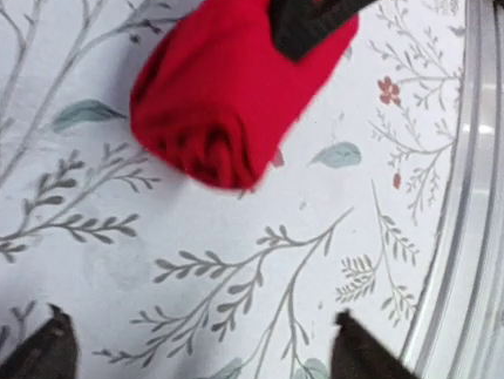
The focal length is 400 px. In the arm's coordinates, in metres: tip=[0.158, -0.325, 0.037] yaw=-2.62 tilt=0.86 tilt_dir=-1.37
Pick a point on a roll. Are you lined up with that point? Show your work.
Roll: pixel (222, 101)
Spot straight below the gripper: (166, 325)
Offset right in the picture ≈ 0.000 m
Offset up in the picture ≈ 0.060 m
Picture right, in the arm's axes = (cos(yaw), sin(yaw)) = (cos(-2.62), sin(-2.62)) = (-0.867, -0.498)
Picture up, in the arm's axes = (-sin(yaw), cos(yaw)) = (0.498, -0.867)
Move = offset right × picture right + offset up × picture up = 0.000 × (-0.867, -0.498) + 0.060 × (0.498, -0.867) = (0.030, -0.052) m
New position = tip + move = (0.158, -0.325) + (0.030, -0.052) = (0.188, -0.377) m
Distance to move = √(0.030² + (-0.052)²) = 0.060 m
Lined up (within 0.02 m)? 0.060 ≥ 0.02, so no
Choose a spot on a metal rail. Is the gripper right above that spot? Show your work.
Metal rail: pixel (491, 212)
Spot straight below the gripper: (166, 325)
Offset right in the picture ≈ 0.202 m
Offset up in the picture ≈ 0.042 m
Picture right, in the arm's axes = (cos(yaw), sin(yaw)) = (cos(-2.62), sin(-2.62)) = (-0.867, -0.498)
Picture up, in the arm's axes = (-sin(yaw), cos(yaw)) = (0.498, -0.867)
Move = offset right × picture right + offset up × picture up = 0.202 × (-0.867, -0.498) + 0.042 × (0.498, -0.867) = (-0.154, -0.137) m
New position = tip + move = (0.158, -0.325) + (-0.154, -0.137) = (0.004, -0.462) m
Distance to move = √((-0.154)² + (-0.137)²) = 0.206 m
Lined up (within 0.02 m)? 0.206 ≥ 0.02, so no
